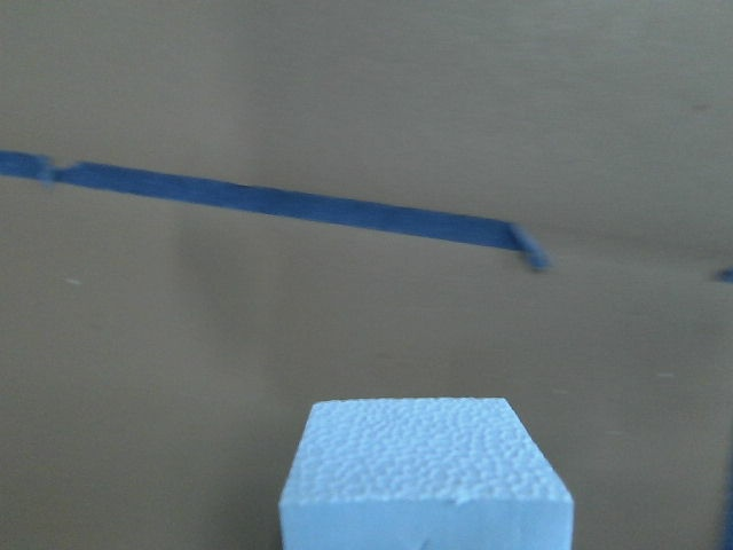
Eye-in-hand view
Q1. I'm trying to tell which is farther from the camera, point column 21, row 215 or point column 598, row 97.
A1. point column 21, row 215

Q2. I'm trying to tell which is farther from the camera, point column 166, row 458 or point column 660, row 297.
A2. point column 166, row 458

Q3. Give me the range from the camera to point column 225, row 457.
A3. 0.203 m

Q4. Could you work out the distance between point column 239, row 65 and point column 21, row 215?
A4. 0.106 m

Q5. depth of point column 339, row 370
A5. 0.195 m

